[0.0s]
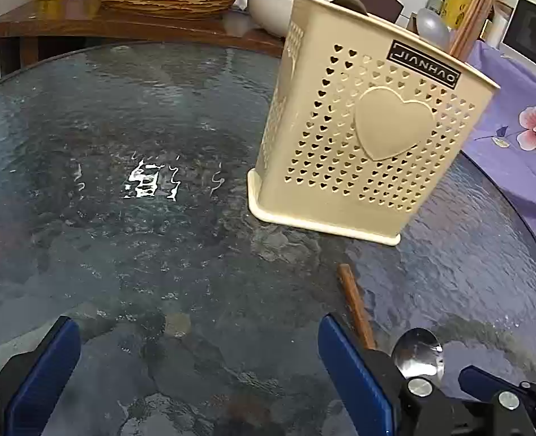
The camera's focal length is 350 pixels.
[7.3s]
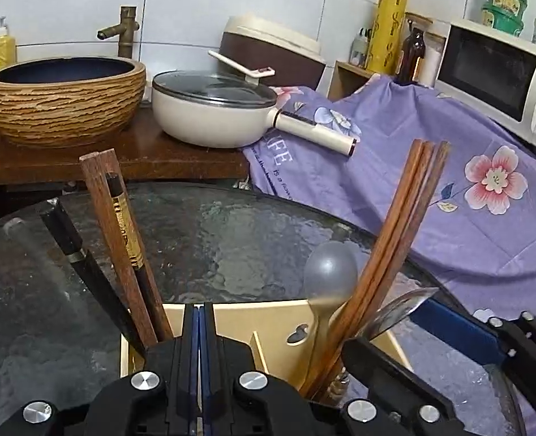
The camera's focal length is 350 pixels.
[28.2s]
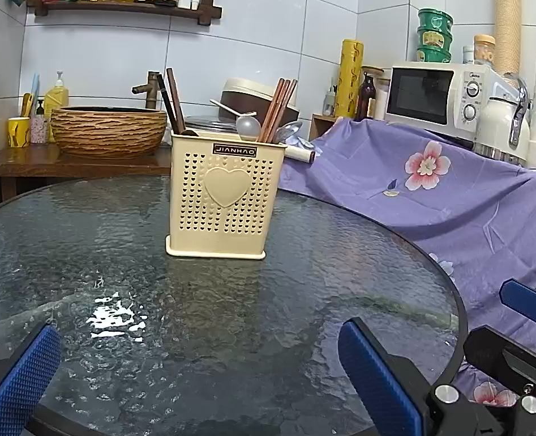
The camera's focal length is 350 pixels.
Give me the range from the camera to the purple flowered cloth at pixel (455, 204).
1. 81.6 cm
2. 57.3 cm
1

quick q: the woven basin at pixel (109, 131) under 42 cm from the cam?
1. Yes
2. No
2

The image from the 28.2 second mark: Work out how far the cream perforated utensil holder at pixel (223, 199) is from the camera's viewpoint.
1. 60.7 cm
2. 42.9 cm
2

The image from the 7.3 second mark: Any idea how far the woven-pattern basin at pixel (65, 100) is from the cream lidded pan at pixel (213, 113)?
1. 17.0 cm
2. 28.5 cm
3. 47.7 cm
2

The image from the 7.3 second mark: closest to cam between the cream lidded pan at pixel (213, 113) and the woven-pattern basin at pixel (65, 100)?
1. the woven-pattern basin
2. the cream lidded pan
1

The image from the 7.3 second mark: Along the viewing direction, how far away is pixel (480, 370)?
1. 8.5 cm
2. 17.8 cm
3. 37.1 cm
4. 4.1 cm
3

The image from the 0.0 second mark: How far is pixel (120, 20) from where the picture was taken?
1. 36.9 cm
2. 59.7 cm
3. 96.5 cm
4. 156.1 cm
2

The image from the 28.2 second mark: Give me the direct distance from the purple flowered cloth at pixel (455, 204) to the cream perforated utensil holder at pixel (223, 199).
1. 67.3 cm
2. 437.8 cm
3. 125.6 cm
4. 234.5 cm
1

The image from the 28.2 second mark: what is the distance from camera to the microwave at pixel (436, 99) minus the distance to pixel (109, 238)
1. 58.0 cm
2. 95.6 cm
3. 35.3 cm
1

